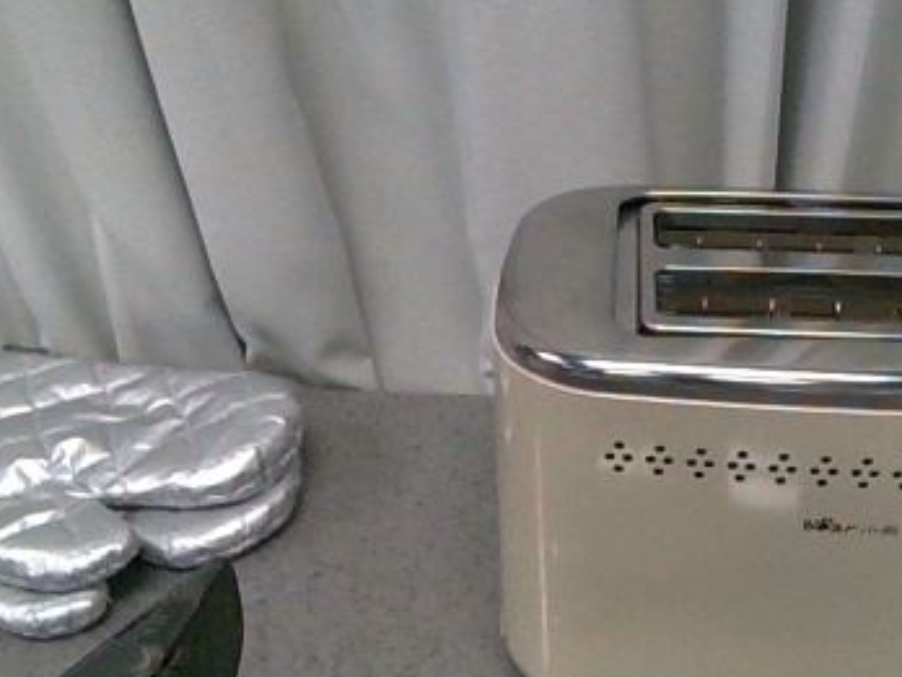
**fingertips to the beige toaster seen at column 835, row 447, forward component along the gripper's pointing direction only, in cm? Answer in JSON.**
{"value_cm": 19.6}

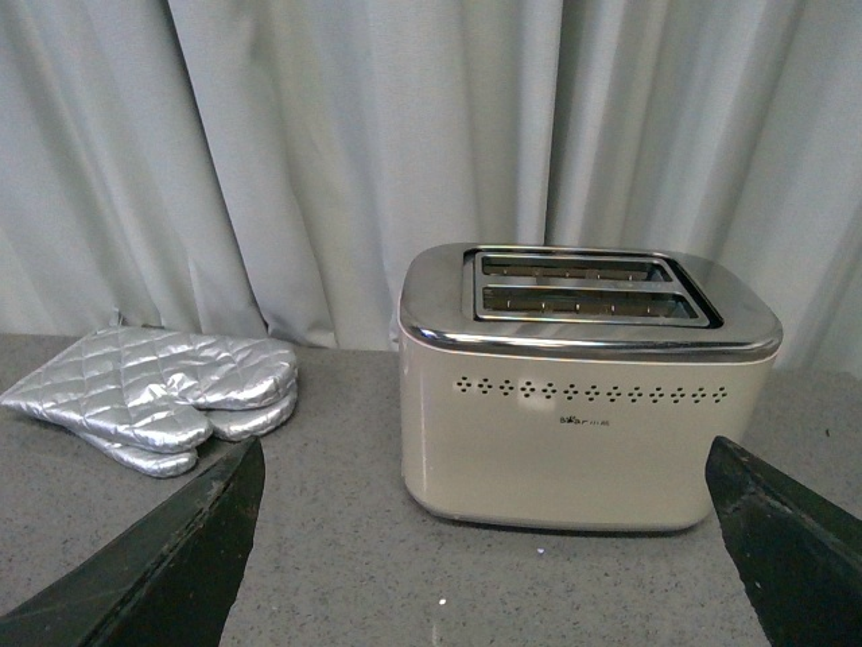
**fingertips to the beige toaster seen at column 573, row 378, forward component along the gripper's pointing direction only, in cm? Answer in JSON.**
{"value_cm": 19.6}

